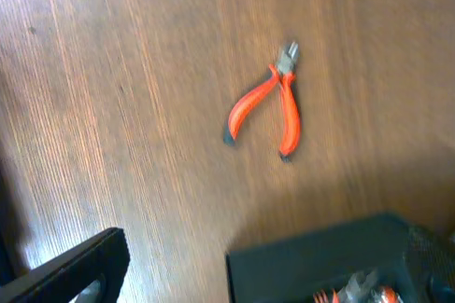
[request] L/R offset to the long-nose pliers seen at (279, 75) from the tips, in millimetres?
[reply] right: 10 millimetres
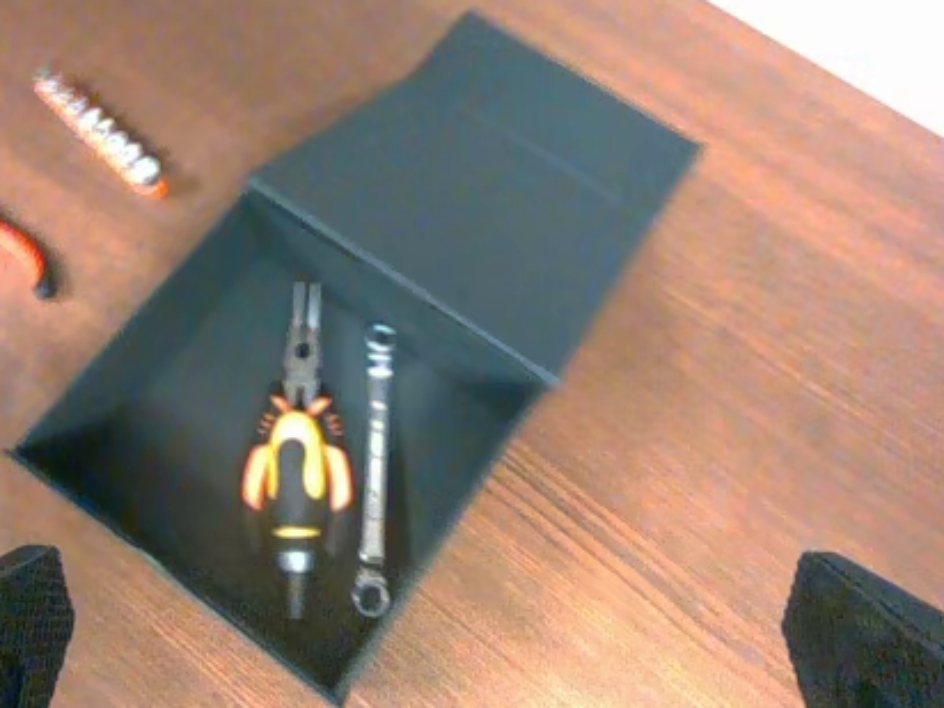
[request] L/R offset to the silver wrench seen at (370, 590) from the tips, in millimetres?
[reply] left: 33 millimetres
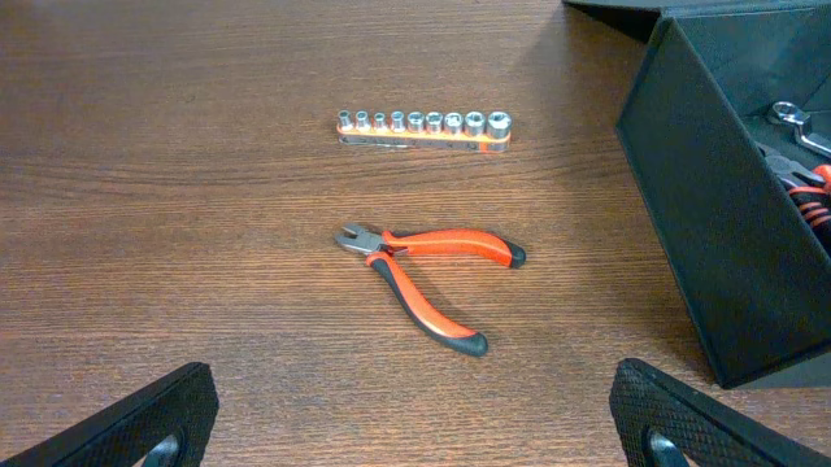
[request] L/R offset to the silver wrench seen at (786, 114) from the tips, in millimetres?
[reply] right: 243 millimetres
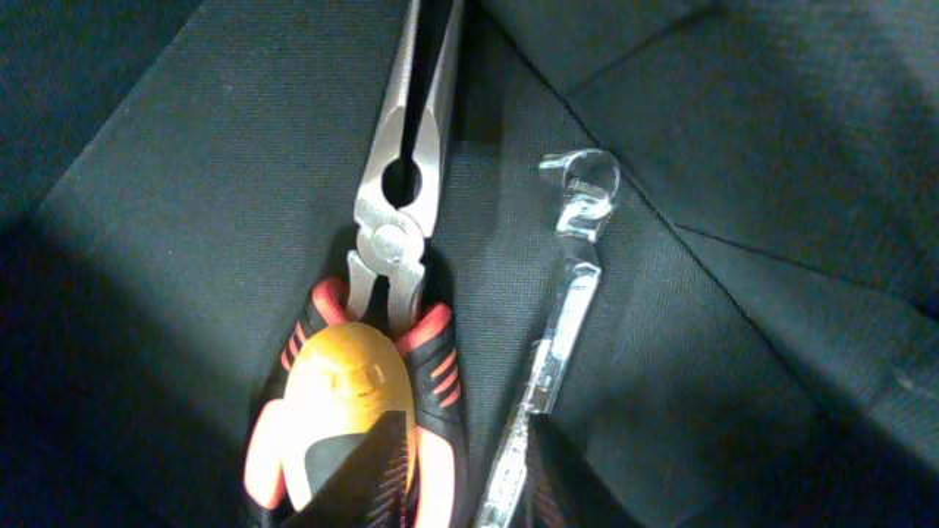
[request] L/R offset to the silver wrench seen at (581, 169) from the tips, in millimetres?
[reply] right: 28 millimetres
